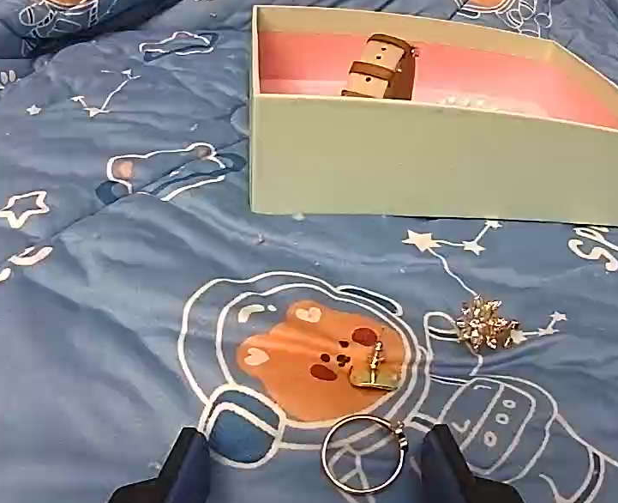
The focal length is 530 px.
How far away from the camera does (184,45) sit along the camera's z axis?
13.53 inches

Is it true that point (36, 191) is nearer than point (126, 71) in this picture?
Yes

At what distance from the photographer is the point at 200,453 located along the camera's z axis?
103mm

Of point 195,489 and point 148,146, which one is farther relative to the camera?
point 148,146

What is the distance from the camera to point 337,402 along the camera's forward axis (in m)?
0.13

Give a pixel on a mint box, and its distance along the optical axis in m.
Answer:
(458,162), 0.192 m

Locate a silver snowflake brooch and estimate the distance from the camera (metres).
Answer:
[483,321], 0.160 metres

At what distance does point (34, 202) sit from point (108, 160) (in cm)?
4.1

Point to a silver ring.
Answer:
(363, 454)

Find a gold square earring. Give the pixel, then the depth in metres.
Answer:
(376, 372), 0.138 metres

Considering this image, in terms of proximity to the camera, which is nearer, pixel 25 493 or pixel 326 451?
pixel 25 493

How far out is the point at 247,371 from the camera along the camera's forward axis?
132mm

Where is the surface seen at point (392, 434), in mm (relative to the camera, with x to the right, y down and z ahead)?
(20, 44, 121)

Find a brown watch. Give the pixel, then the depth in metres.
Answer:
(381, 68), 0.199 metres

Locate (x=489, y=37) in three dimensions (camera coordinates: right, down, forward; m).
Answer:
(0.115, -0.140, 0.305)

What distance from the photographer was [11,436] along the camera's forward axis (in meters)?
0.10

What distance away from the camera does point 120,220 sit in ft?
0.59

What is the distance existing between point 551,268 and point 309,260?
95mm

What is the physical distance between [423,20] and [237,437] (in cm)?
27.3

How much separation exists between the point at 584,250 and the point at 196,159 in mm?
171

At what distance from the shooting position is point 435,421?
0.414 ft

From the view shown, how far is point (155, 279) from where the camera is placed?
0.16 meters
